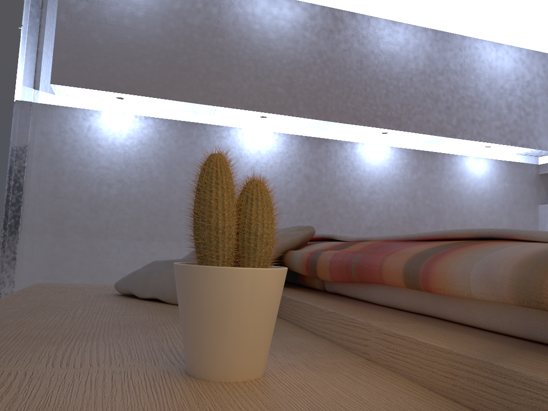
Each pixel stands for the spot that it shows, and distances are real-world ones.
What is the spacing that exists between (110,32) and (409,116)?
2134 millimetres

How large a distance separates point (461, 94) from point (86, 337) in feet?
11.7

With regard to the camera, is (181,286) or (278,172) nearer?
(181,286)

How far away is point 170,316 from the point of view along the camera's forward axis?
3.40 feet

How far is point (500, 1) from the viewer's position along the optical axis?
353cm

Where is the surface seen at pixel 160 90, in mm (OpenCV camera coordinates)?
(-715, -722, 2986)

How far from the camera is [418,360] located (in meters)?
0.58

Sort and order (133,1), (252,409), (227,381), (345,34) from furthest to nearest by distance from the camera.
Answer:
1. (345,34)
2. (133,1)
3. (227,381)
4. (252,409)

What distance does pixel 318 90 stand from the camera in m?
3.31

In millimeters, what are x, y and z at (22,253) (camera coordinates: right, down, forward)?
(-1527, 294, 2884)

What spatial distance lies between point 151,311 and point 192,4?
255cm

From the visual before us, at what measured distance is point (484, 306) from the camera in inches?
25.7

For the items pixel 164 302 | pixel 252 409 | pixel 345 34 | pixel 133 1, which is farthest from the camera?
pixel 345 34

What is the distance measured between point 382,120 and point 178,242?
5.56 ft

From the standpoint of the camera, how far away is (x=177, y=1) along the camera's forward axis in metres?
3.07

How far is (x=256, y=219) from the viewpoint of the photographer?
60cm

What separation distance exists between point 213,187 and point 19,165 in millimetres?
2778

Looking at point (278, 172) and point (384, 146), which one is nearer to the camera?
point (278, 172)

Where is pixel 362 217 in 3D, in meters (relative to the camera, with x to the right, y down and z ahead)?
(0.67, 0.09, 3.59)

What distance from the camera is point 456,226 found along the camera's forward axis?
383 cm

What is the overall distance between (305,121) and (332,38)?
0.63m

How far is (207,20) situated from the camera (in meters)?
3.12
